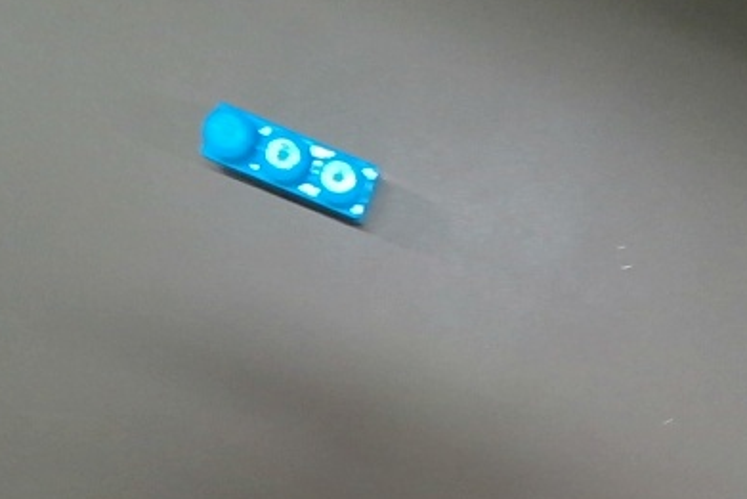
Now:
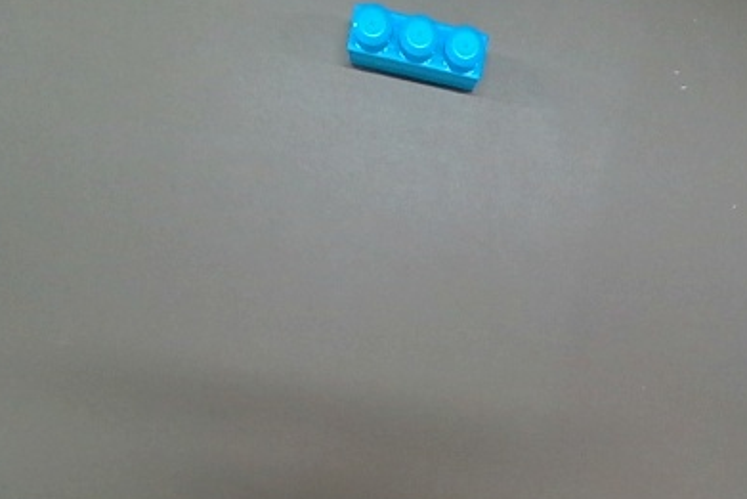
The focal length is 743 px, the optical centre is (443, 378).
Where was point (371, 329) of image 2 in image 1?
[190, 485]
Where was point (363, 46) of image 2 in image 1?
[219, 156]
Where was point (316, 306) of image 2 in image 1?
[127, 445]
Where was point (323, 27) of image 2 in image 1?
[193, 119]
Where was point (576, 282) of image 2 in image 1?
[453, 474]
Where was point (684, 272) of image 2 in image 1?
[592, 487]
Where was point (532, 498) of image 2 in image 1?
out of view
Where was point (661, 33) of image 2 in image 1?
[609, 197]
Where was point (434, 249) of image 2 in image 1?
[284, 404]
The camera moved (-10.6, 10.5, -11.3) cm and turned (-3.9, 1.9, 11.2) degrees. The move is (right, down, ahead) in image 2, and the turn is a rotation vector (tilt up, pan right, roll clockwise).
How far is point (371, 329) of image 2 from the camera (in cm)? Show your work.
Same point in image 1: (190, 485)
Lens distortion: small
Corrected for the turn = (190, 485) rotated by (3.9, -1.9, -11.2) degrees = (186, 484)
Shift in x = 186 - 371 = -185 px
Pixels from centre = 186 - 443 = -257 px
Depth = (focal length × move right - pixels from centre × move ahead) / shift = (743 × (-10.6) - (-257) × (-11.3)) / (-185) = (-7875.8 - 2904.1) / (-185) = -10779.9 / (-185) = 58.3 cm
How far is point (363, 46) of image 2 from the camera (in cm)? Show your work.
Same point in image 1: (219, 156)
Lens distortion: small
Corrected for the turn = (219, 156) rotated by (3.9, -1.9, -11.2) degrees = (142, 149)
Shift in x = 142 - 363 = -221 px
Pixels from centre = 142 - 443 = -301 px
Depth = (focal length × move right - pixels from centre × move ahead) / shift = (743 × (-10.6) - (-301) × (-11.3)) / (-221) = (-7875.8 - 3401.3) / (-221) = -11277.1 / (-221) = 51.0 cm
